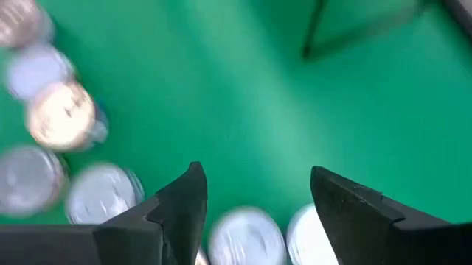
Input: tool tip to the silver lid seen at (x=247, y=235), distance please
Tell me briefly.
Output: Something like 181 mm.
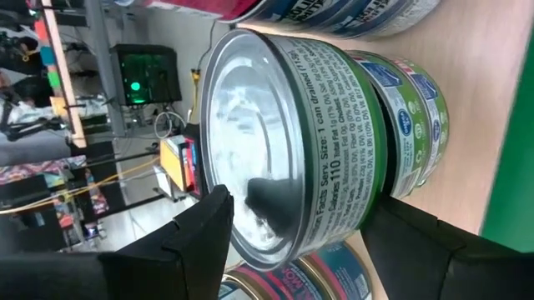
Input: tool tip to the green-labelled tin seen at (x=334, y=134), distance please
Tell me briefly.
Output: Something like 41 mm.
